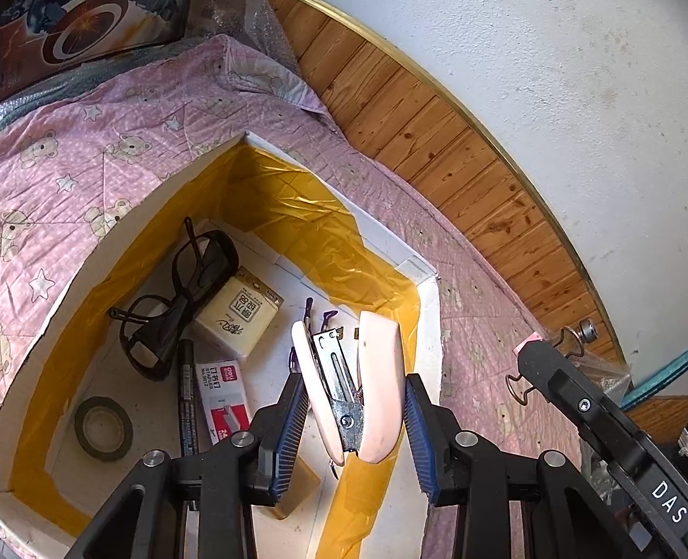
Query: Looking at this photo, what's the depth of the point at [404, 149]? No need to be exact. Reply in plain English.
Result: It's about 602 millimetres away.
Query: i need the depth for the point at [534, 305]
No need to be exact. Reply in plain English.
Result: It's roughly 734 millimetres from the lens.
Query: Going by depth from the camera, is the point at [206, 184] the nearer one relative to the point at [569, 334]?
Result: yep
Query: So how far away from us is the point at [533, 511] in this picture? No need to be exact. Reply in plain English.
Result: 50 millimetres or so.
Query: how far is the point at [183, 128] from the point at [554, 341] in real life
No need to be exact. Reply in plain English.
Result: My estimate is 944 millimetres.
